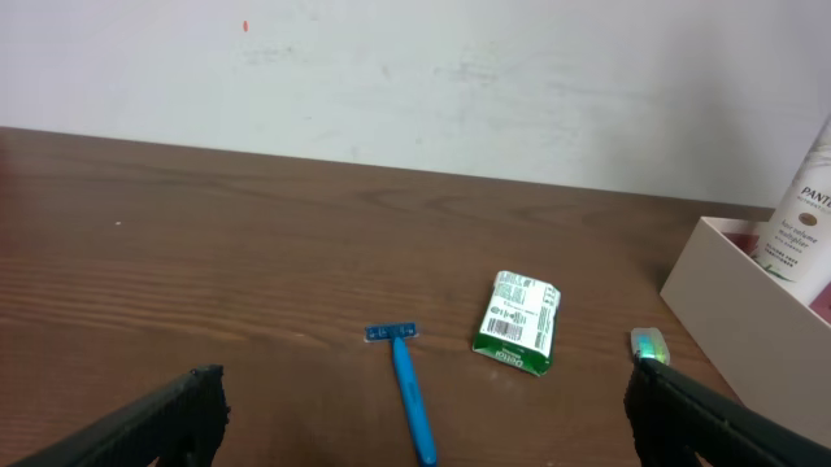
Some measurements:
How far is the white bottle at pixel column 792, row 253 beyond where the jaws currently end, along the gripper axis? Roughly is fine. Answer in a sentence. Along where the gripper points, the separation between its tips and the white bottle at pixel column 792, row 253 is 8 in.
do i go right to grab the white bottle at pixel column 792, row 253? Write 1 for yes and 0 for no. 1
